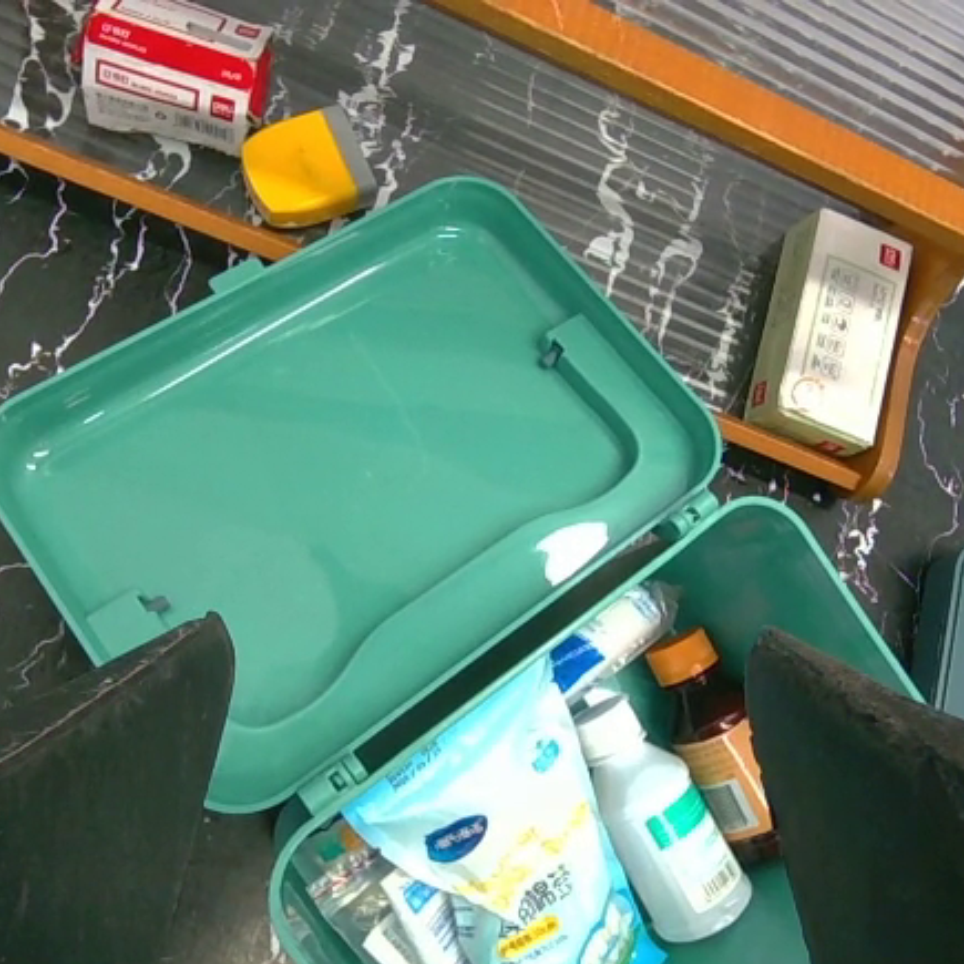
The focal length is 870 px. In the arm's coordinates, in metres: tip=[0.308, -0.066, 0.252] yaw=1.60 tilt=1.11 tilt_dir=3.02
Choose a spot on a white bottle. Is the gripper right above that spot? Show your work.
White bottle: at (690, 880)
Where the gripper would land: (370, 683)
Offset right in the picture: about 0.142 m
Offset up in the picture: about -0.073 m
Picture right, in the arm's axes = (cos(yaw), sin(yaw)) = (cos(1.60), sin(1.60)) = (-0.029, 1.000)
Picture up, in the arm's axes = (-sin(yaw), cos(yaw)) = (-1.000, -0.029)
Move = offset right * picture right + offset up * picture up = 0.142 * (-0.029, 1.000) + (-0.073) * (-1.000, -0.029) = (0.069, 0.144) m
New position = tip + move = (0.308, -0.066) + (0.069, 0.144) = (0.377, 0.078) m
Distance to move = sqrt(0.069^2 + 0.144^2) = 0.160 m
Lined up (within 0.02 m)? 0.160 >= 0.02, so no
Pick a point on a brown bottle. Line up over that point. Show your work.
Brown bottle: at (714, 725)
Where the gripper would land: (370, 683)
Offset right in the picture: about 0.159 m
Offset up in the picture: about -0.012 m
Picture right, in the arm's axes = (cos(yaw), sin(yaw)) = (cos(1.60), sin(1.60)) = (-0.029, 1.000)
Picture up, in the arm's axes = (-sin(yaw), cos(yaw)) = (-1.000, -0.029)
Move = offset right * picture right + offset up * picture up = 0.159 * (-0.029, 1.000) + (-0.012) * (-1.000, -0.029) = (0.007, 0.159) m
New position = tip + move = (0.308, -0.066) + (0.007, 0.159) = (0.315, 0.093) m
Distance to move = sqrt(0.007^2 + 0.159^2) = 0.159 m
Lined up to begin with (within 0.02 m)? 0.159 >= 0.02, so no
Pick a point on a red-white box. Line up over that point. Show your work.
Red-white box: at (171, 67)
Where the gripper would land: (370, 683)
Offset right in the picture: about -0.085 m
Offset up in the picture: about 0.257 m
Picture right, in the arm's axes = (cos(yaw), sin(yaw)) = (cos(1.60), sin(1.60)) = (-0.029, 1.000)
Picture up, in the arm's axes = (-sin(yaw), cos(yaw)) = (-1.000, -0.029)
Move = offset right * picture right + offset up * picture up = -0.085 * (-0.029, 1.000) + 0.257 * (-1.000, -0.029) = (-0.255, -0.092) m
New position = tip + move = (0.308, -0.066) + (-0.255, -0.092) = (0.053, -0.158) m
Distance to move = sqrt((-0.255)^2 + (-0.092)^2) = 0.271 m
Lined up to begin with (within 0.02 m)? 0.271 >= 0.02, so no
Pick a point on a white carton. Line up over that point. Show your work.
White carton: at (836, 298)
Where the gripper would land: (370, 683)
Offset right in the picture: about 0.231 m
Offset up in the picture: about 0.195 m
Picture right, in the arm's axes = (cos(yaw), sin(yaw)) = (cos(1.60), sin(1.60)) = (-0.029, 1.000)
Picture up, in the arm's axes = (-sin(yaw), cos(yaw)) = (-1.000, -0.029)
Move = offset right * picture right + offset up * picture up = 0.231 * (-0.029, 1.000) + 0.195 * (-1.000, -0.029) = (-0.202, 0.225) m
New position = tip + move = (0.308, -0.066) + (-0.202, 0.225) = (0.106, 0.159) m
Distance to move = sqrt((-0.202)^2 + 0.225^2) = 0.302 m
Lined up to begin with (within 0.02 m)? 0.302 >= 0.02, so no
